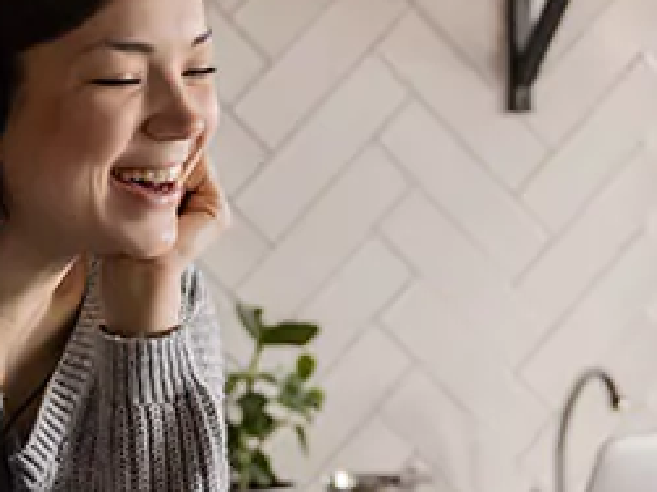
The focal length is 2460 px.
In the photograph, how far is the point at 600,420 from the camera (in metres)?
3.61

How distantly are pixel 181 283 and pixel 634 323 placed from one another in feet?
5.65

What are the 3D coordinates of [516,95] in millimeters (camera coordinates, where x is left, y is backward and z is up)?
(-269, -3529, 214)

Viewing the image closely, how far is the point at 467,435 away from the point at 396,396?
0.12m

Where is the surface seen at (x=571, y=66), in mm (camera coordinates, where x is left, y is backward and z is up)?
(-352, -3581, 259)

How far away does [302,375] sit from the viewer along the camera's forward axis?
3.24 metres

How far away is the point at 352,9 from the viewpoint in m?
3.45

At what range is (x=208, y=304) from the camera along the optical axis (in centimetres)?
206

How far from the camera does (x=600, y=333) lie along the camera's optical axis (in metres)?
3.61

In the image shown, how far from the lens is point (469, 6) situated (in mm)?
3522

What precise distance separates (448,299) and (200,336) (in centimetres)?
156

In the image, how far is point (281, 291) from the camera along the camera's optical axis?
3437 millimetres

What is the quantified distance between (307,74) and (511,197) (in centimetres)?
36

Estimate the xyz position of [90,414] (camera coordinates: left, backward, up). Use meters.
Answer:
(0.18, -1.88, -0.13)

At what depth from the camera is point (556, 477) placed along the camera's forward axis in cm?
357

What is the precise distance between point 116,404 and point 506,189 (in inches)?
68.9

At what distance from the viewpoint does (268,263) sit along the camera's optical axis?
343 cm
